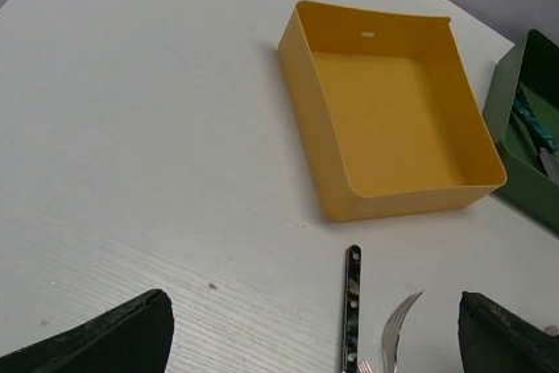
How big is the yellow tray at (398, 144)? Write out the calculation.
True size ≈ 20.7 cm
Opposite edges: (362, 9), (419, 211)
Size in pixels = √((419 - 362)² + (211 - 9)²) = 210 px
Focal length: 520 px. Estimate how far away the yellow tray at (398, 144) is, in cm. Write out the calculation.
Depth = focal length × true size / size in pixels = 520 × 20.7 / 210 = 51.3 cm
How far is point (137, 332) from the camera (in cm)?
12.5
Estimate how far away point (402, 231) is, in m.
0.509
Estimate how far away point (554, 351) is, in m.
0.097
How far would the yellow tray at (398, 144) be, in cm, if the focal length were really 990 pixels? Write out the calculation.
Depth = focal length × true size / size in pixels = 990 × 20.7 / 210 = 97.6 cm
